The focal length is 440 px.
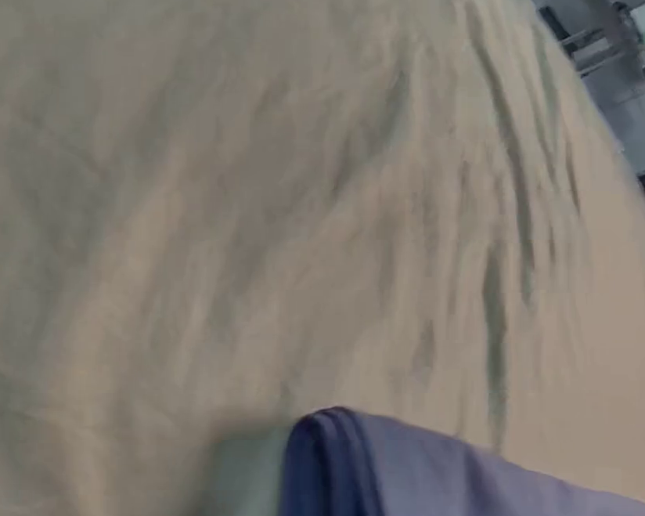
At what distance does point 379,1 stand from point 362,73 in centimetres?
10.6

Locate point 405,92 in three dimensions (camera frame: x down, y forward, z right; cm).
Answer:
(-10.1, 25.7, 4.6)

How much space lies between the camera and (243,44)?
181 mm

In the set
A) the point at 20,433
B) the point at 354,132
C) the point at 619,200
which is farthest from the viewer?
the point at 619,200

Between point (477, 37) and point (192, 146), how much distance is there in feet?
1.292

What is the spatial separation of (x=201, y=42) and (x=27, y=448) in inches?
5.96

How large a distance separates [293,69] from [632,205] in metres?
0.851

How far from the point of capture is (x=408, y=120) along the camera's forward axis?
24.7 centimetres

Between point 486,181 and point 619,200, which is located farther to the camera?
point 619,200

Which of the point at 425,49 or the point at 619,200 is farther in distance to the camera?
the point at 619,200

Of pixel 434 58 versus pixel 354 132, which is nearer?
pixel 354 132

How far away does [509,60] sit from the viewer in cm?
47.7

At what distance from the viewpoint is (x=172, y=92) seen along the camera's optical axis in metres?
0.148

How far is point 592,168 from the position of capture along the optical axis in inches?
22.61

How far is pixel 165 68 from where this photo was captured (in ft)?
0.491

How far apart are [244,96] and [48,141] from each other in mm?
79

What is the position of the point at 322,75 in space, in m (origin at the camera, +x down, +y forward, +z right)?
(-0.089, 0.209, -0.003)

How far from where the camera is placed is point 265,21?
0.648ft

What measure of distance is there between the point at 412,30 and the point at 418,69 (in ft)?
0.157

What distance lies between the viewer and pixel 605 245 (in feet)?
1.482

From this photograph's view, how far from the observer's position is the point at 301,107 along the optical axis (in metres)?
0.191

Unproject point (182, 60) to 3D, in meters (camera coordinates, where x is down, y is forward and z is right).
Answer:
(-0.074, 0.156, -0.054)

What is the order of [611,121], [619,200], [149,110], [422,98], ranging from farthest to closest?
[611,121] > [619,200] > [422,98] > [149,110]
